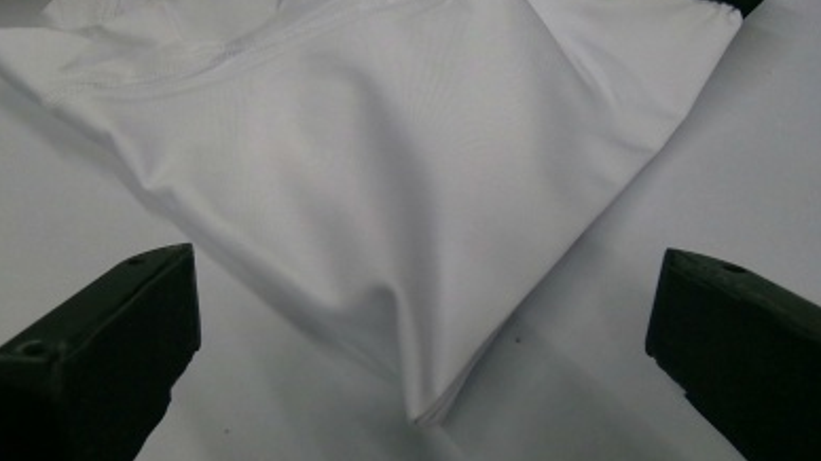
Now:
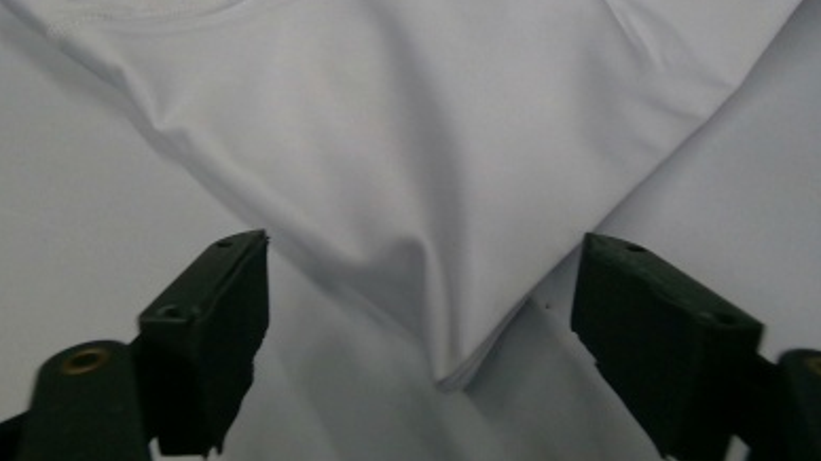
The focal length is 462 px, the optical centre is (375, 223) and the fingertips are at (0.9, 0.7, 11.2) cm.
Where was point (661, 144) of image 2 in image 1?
[616, 179]
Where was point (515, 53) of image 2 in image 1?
[477, 98]
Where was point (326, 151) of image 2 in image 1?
[303, 202]
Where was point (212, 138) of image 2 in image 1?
[197, 195]
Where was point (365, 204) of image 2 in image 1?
[340, 251]
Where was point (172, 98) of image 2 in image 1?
[159, 158]
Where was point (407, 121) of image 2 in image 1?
[378, 169]
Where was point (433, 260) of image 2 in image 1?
[404, 305]
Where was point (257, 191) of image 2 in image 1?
[239, 243]
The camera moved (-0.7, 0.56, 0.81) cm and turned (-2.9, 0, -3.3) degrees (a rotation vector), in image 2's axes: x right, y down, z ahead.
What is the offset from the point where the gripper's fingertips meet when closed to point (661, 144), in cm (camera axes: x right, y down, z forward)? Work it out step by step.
In image 1: (616, 179)
Lens distortion: small
Corrected for the turn = (616, 179) rotated by (2.9, 0, 3.3) degrees = (620, 169)
Shift in x = 620 - 661 = -41 px
Pixels from centre = 620 - 375 = 245 px
Depth = (focal length × move right - pixels from centre × move ahead) / shift = (462 × (-0.7) - 245 × 0.81) / (-41) = (-323.4 - 198.45) / (-41) = -521.85 / (-41) = 12.7 cm
Right of the camera = (x - centre x) × depth / focal length = (661 - 375) × 12.7 / 462 = 7.9 cm
Down from the camera = (y - centre y) × depth / focal length = (144 - 223) × 12.7 / 462 = -2.2 cm
From the fingertips = (right, down, depth) - fingertips = (7.9, -2.2, 12.7) - (0.9, 0.7, 11.2) = (7.0, -2.9, 1.5) cm
Would closing now pinch that exact spot? no
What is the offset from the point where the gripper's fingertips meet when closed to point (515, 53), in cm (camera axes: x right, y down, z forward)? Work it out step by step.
In image 1: (477, 98)
Lens distortion: small
Corrected for the turn = (477, 98) rotated by (2.9, 0, 3.3) degrees = (486, 79)
Shift in x = 486 - 515 = -29 px
Pixels from centre = 486 - 375 = 111 px
Depth = (focal length × move right - pixels from centre × move ahead) / shift = (462 × (-0.7) - 111 × 0.81) / (-29) = (-323.4 - 89.91) / (-29) = -413.31 / (-29) = 14.3 cm
Right of the camera = (x - centre x) × depth / focal length = (515 - 375) × 14.3 / 462 = 4.3 cm
Down from the camera = (y - centre y) × depth / focal length = (53 - 223) × 14.3 / 462 = -5.3 cm
From the fingertips = (right, down, depth) - fingertips = (4.3, -5.3, 14.3) - (0.9, 0.7, 11.2) = (3.4, -6.0, 3.1) cm
Would closing now pinch that exact spot? no
